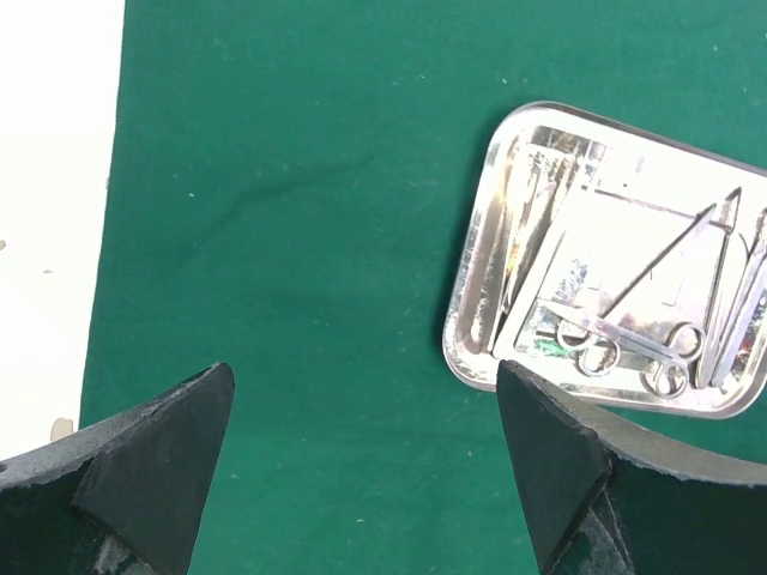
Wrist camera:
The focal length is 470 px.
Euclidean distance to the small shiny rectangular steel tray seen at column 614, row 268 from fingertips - 20.7 cm
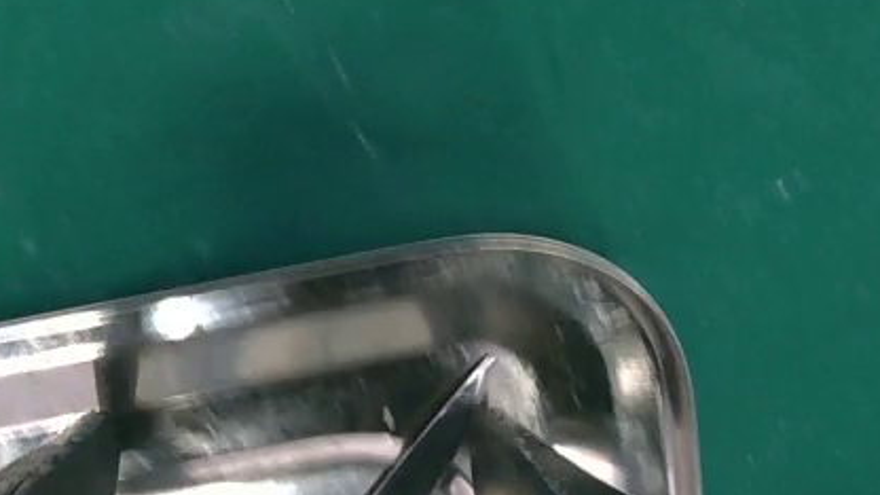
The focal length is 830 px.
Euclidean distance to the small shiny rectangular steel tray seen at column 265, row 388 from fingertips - 0.8 cm
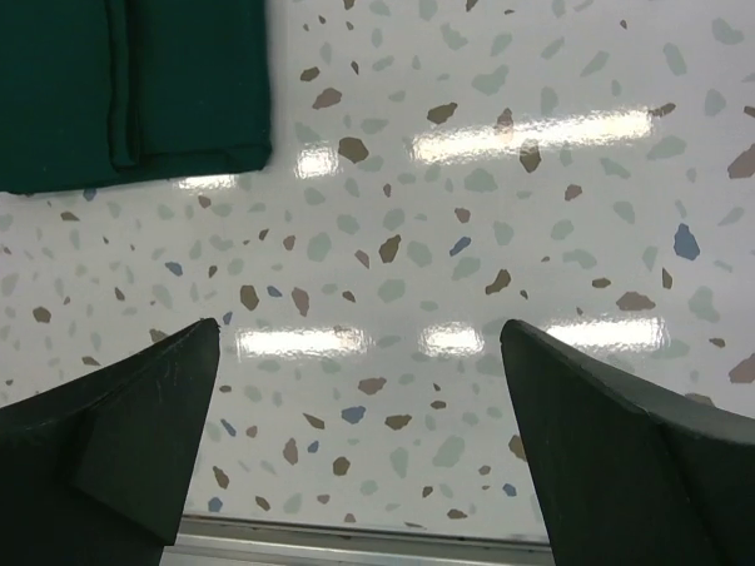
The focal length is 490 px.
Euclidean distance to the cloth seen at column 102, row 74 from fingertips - 30.3 cm
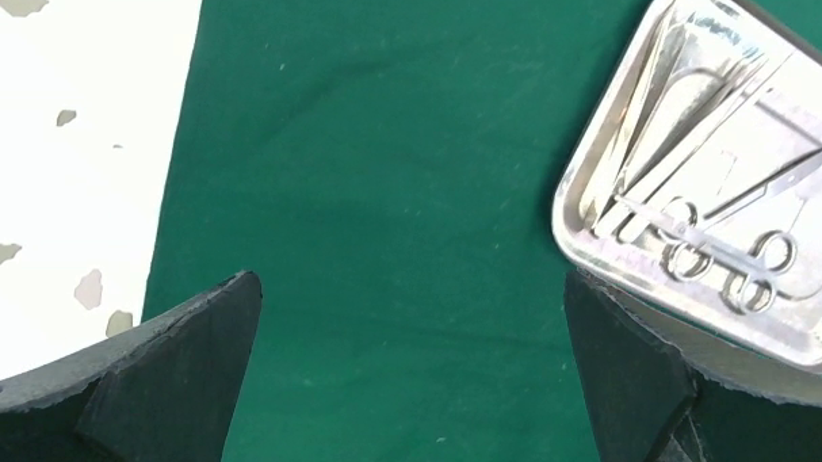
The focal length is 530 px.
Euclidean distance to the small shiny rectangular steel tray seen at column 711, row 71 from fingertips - 22.8 cm
